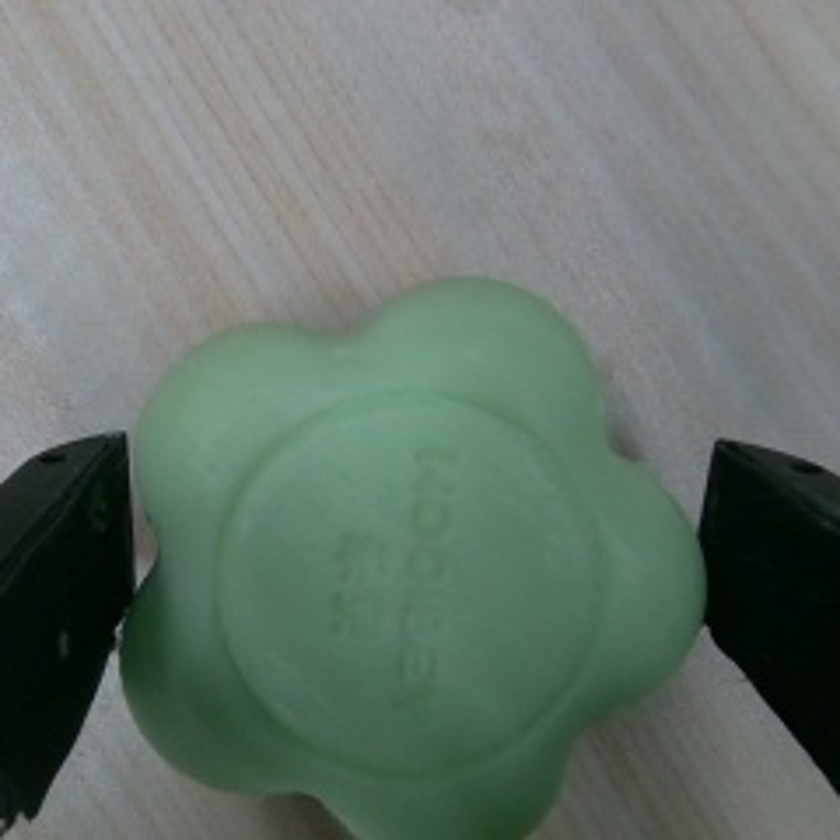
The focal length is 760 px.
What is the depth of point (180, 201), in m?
0.11
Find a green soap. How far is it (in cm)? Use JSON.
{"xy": [411, 568], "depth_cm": 7.6}
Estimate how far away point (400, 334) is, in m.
0.08
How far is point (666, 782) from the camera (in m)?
0.12
